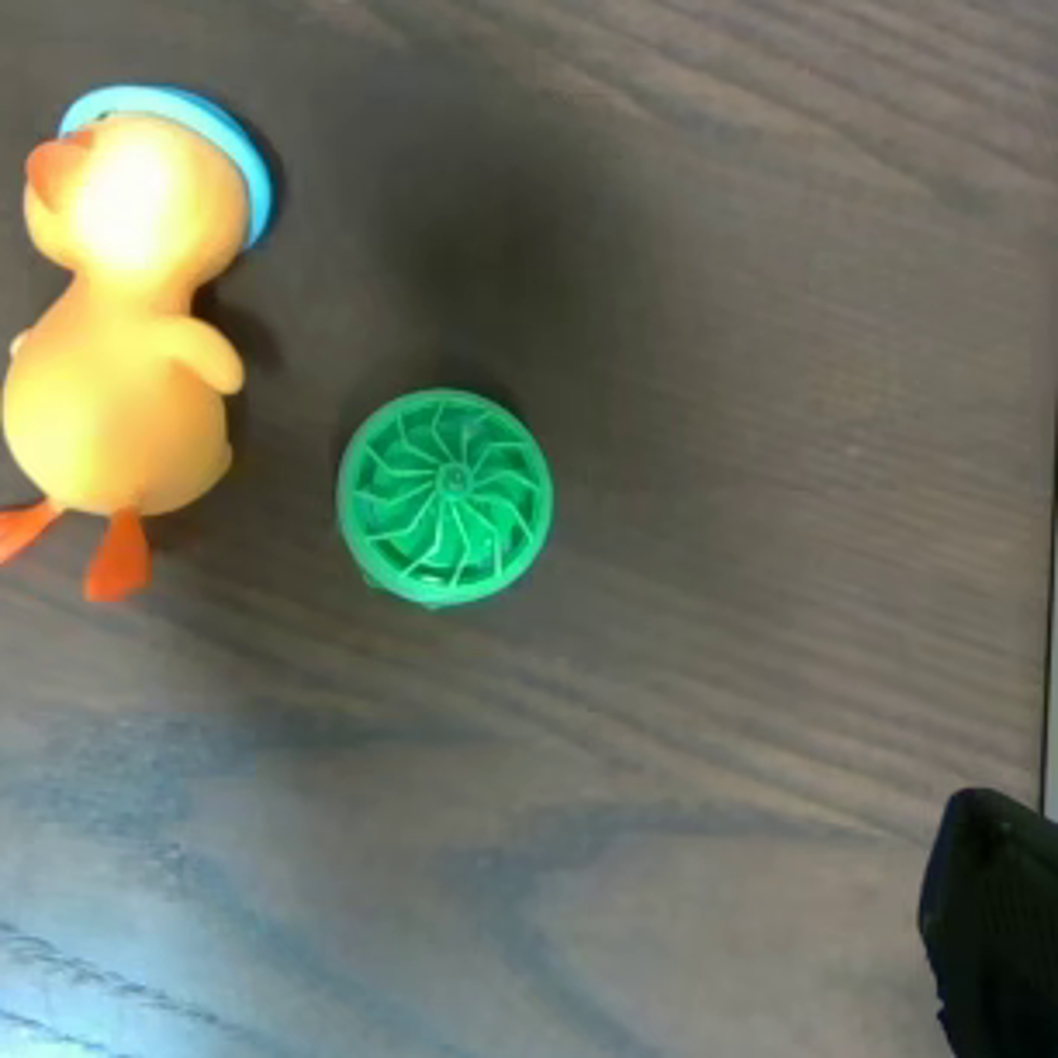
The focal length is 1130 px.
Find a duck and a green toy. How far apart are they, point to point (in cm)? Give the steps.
Duck: at (146, 202), depth ≈ 25.5 cm
Green toy: at (447, 471), depth ≈ 26.5 cm
Difference in the image plane ≈ 9.2 cm
Depth difference = 26.5 − 25.5 = 1.0 cm
Distance = √(difference in the image plane² + depth difference²) = √(9.2² + 1.0²) = 9.3 cm
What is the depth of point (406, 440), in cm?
26.8
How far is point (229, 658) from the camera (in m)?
0.278
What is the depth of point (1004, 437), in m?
0.315
